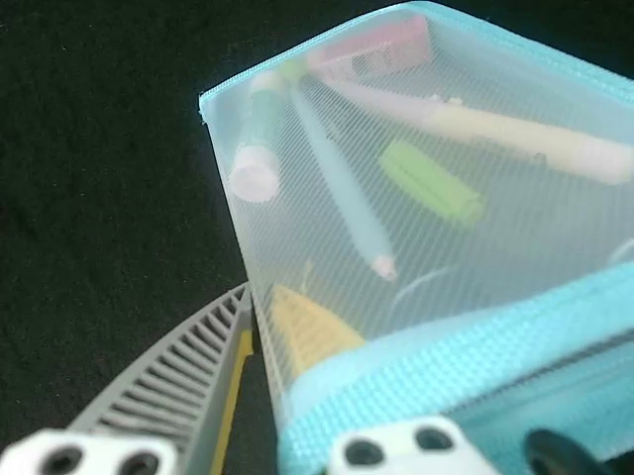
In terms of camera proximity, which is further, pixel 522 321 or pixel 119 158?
pixel 119 158

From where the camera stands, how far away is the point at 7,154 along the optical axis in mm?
312

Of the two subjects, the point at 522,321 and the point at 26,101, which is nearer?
the point at 522,321

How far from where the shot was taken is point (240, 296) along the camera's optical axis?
13.4 centimetres

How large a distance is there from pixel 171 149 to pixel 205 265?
0.258 feet

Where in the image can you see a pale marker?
[495,129]

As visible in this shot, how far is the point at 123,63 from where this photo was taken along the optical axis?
0.30 m

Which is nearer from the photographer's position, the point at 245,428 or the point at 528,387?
the point at 528,387

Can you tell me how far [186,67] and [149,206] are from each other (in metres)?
0.10

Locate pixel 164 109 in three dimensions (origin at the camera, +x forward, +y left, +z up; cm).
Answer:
(29.9, 10.1, 8.4)

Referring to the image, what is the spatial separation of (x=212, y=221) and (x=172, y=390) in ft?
0.63

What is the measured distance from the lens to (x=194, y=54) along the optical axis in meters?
0.30

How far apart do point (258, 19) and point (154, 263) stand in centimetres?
17.2

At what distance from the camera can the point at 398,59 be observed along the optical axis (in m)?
0.23

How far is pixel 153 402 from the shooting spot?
0.294 feet

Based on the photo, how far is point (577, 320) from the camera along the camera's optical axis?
0.09 m

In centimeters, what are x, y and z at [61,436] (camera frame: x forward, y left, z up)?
(7.4, 4.2, -3.4)

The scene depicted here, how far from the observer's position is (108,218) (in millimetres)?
288

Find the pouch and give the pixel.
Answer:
[396, 247]

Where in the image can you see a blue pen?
(342, 188)
